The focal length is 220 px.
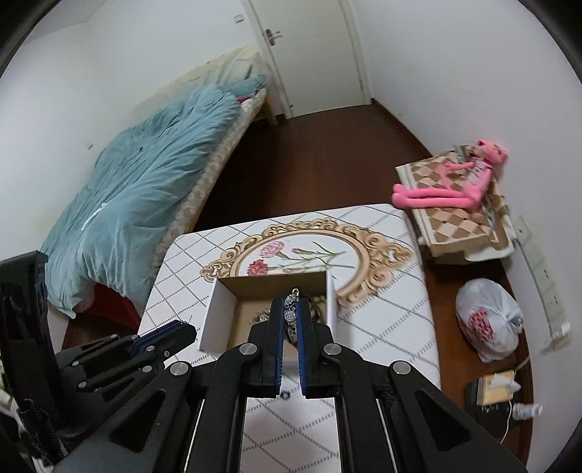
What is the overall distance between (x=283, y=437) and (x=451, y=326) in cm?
66.7

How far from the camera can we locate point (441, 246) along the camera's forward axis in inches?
22.39

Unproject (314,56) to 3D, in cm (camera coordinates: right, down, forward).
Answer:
(23.2, -179.5, 152.8)

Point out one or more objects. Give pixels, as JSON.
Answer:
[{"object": "white plastic bag", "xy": [489, 320]}, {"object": "silver necklace pendant", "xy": [291, 309]}]

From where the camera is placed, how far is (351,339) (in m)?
0.29

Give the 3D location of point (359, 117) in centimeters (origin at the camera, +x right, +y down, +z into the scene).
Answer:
(65.1, -120.2, 175.2)

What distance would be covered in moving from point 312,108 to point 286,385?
2401 millimetres

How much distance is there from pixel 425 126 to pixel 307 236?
1173 millimetres

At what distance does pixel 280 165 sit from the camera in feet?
4.97

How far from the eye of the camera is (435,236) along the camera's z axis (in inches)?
23.36

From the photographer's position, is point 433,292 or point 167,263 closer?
point 167,263

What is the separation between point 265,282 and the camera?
12.83 inches

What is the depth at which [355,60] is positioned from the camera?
1.51m

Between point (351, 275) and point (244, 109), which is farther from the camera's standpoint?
point (244, 109)

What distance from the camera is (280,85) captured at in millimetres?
1799

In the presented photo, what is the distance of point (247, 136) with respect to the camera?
2.09 meters

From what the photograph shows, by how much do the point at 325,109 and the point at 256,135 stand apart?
0.78 m

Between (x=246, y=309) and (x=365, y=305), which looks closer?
(x=365, y=305)
